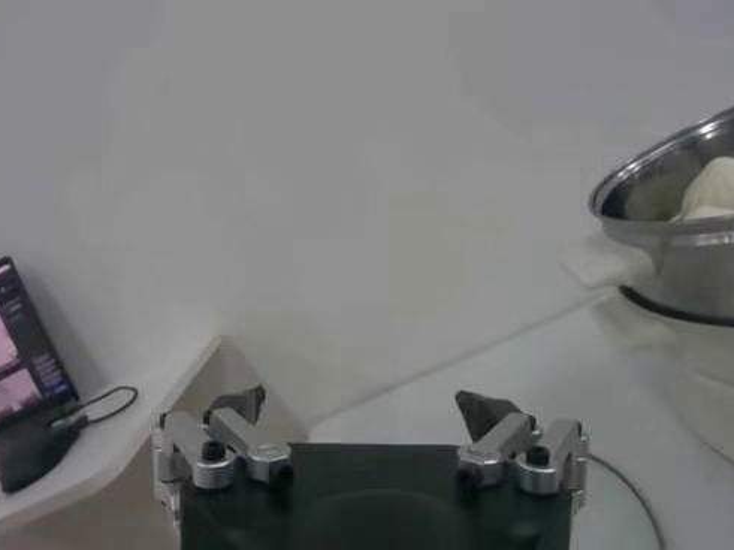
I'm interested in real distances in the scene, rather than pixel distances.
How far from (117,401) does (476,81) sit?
0.654m

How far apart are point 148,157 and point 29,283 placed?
0.301 metres

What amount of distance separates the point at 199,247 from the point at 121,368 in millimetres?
256

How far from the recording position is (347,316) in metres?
0.754

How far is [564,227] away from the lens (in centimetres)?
71.1

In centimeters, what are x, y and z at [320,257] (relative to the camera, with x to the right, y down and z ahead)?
(-7.0, -2.5, 73.5)

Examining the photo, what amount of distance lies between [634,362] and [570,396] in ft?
0.269

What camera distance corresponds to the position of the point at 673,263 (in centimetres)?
33.5

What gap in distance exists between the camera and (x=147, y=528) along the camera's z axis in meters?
0.870

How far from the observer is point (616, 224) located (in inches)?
14.71

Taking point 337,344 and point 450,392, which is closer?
point 450,392

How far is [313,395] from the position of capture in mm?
787

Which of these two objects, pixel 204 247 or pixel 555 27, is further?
pixel 204 247

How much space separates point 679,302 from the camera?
346mm

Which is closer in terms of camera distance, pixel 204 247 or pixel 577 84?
pixel 577 84

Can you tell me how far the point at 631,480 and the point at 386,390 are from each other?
401 mm

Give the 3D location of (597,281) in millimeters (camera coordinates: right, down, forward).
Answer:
(165, 5, 362)

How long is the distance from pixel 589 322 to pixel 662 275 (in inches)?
14.22

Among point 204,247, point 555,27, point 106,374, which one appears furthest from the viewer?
point 106,374

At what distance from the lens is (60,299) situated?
0.774 meters

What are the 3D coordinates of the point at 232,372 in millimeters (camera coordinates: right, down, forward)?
(-219, 159, 788)

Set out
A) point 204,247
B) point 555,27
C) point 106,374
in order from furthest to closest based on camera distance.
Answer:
point 106,374, point 204,247, point 555,27

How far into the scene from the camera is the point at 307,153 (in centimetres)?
70.0
